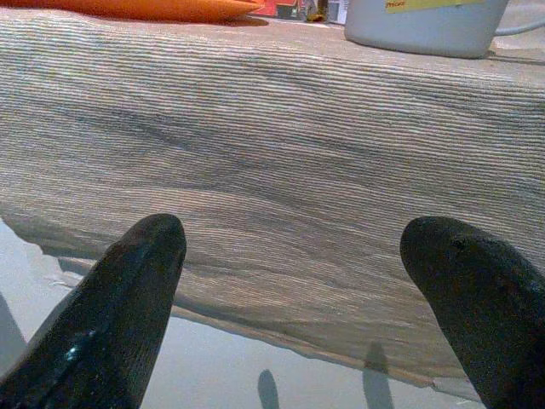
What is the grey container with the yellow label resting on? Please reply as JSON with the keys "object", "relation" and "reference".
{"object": "grey container", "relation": "on", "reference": "beige cloth"}

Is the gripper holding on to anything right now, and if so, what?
No, the gripper's two dark fingers are open and nothing is held between them.

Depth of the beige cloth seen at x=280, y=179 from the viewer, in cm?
15.4

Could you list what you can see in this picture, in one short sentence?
I can see a ribbed brownish-beige cloth, part of an orange object, part of a grey container with a yellow label, some small items at the top edge, a pale surface and two dark gripper fingers.

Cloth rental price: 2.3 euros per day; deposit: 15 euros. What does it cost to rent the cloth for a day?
Renting the cloth costs 2.3 euros per day.

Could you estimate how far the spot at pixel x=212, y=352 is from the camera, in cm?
27.1

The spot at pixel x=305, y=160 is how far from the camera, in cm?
14.5

